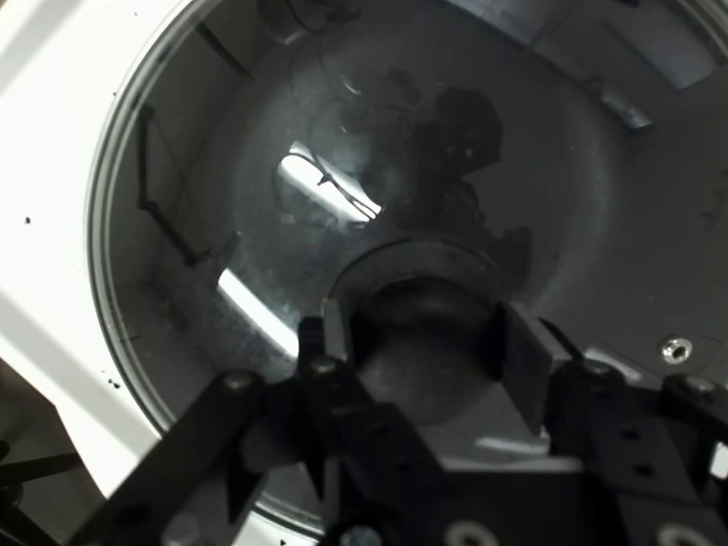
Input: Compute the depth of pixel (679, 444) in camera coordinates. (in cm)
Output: 12.3
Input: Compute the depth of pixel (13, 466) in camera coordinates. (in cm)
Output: 124.4
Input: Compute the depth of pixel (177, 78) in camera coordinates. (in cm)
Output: 20.6
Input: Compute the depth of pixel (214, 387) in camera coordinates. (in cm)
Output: 11.5
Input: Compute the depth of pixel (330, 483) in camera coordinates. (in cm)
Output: 10.8
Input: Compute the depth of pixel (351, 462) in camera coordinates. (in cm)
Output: 9.4
